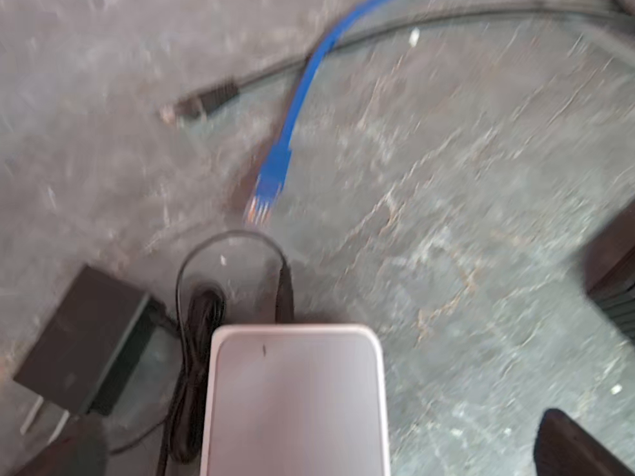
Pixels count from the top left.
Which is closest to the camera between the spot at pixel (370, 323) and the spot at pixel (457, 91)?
the spot at pixel (370, 323)
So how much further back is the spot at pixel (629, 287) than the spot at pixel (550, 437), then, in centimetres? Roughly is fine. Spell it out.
nine centimetres
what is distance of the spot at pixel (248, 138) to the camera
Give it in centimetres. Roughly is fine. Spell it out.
twenty-four centimetres
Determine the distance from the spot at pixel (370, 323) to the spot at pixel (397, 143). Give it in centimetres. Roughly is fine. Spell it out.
nine centimetres
